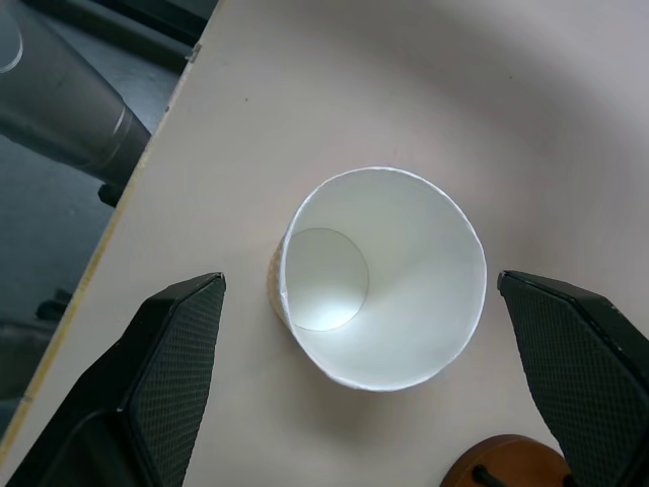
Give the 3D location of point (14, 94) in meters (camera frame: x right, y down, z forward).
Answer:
(-0.226, -0.111, 0.293)

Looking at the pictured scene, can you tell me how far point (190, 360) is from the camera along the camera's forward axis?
7.8cm

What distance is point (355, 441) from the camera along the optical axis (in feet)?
0.711

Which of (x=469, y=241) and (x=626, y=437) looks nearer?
(x=626, y=437)

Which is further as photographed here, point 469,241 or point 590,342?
point 469,241

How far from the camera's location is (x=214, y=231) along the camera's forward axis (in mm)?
206

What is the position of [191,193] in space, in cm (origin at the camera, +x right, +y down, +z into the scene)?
(-6.6, -2.6, 20.4)

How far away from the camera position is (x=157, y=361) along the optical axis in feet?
0.211

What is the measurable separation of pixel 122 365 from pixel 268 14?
0.740 ft

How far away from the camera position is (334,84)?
236mm

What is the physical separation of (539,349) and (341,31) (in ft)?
0.727

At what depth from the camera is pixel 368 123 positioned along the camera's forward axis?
9.42 inches

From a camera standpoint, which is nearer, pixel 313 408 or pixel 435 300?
pixel 435 300

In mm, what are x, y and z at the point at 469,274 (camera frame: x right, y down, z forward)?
(57, 12, 153)

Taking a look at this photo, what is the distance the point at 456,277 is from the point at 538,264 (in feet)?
0.459

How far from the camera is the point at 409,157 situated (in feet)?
0.799

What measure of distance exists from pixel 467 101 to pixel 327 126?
9.9cm

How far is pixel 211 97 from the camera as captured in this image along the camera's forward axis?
8.35 inches

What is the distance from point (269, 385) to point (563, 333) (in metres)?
0.157

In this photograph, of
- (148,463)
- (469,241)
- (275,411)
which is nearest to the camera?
(148,463)

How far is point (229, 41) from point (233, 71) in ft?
0.059

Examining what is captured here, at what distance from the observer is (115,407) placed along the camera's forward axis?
0.056m

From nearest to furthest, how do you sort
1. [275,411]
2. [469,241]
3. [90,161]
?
[469,241] → [275,411] → [90,161]
